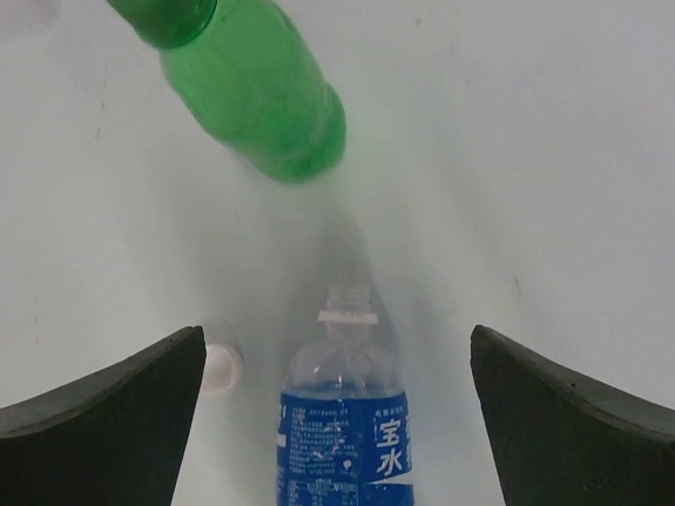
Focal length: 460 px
Suppose the white cap at [223, 366] and the bottle at [238, 63] were shifted, keeping their distances from the camera, so it looked straight through both. Which would be in front, the white cap at [223, 366] or the bottle at [238, 63]? Answer: the bottle
If the photo is revealed on screen with a downward wipe, which of the bottle at [238, 63] or the white cap at [223, 366] shows up first? Answer: the bottle
Which of the bottle at [238, 63] or the white cap at [223, 366] could the wrist camera touch with a longer straight move? Answer: the white cap
